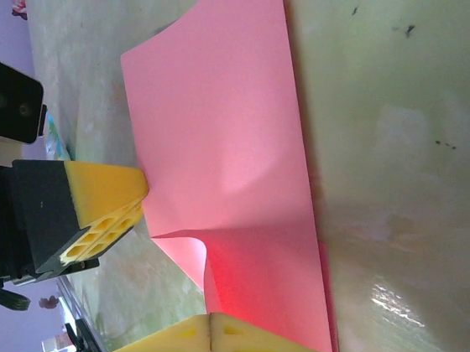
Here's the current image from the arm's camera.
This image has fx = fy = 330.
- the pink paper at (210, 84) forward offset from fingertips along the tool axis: 7.9 cm
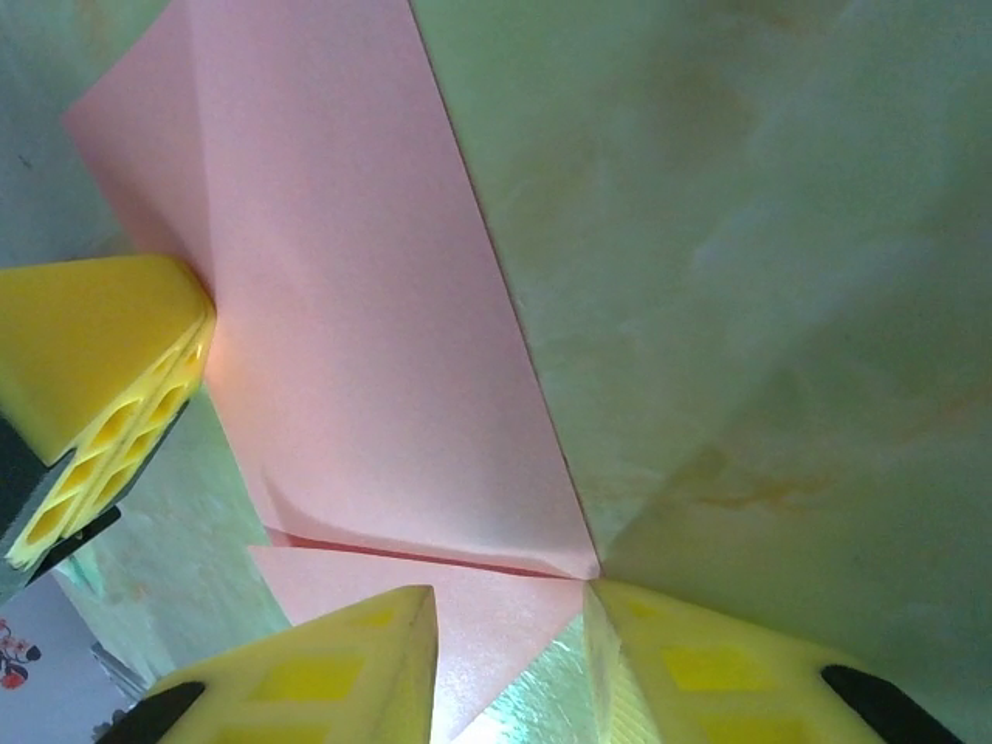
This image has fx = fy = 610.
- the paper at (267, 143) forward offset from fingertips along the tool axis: 2.7 cm
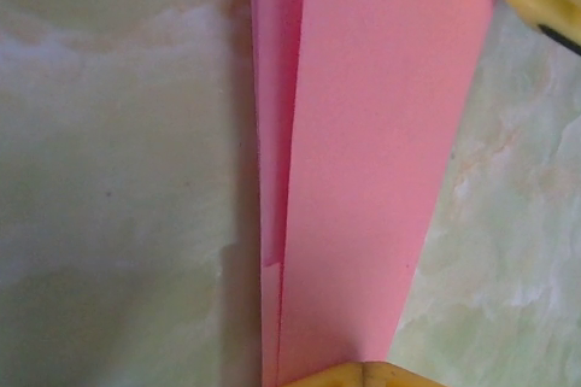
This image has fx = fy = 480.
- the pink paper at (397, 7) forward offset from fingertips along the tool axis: 1.7 cm
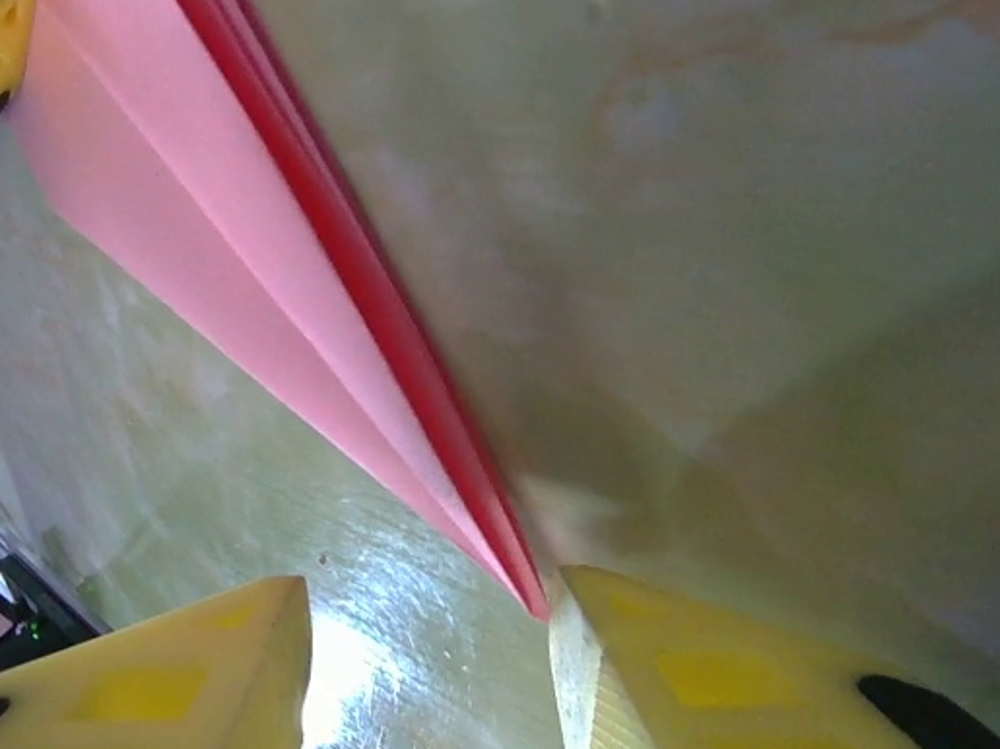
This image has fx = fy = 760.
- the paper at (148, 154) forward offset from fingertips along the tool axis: 5.8 cm
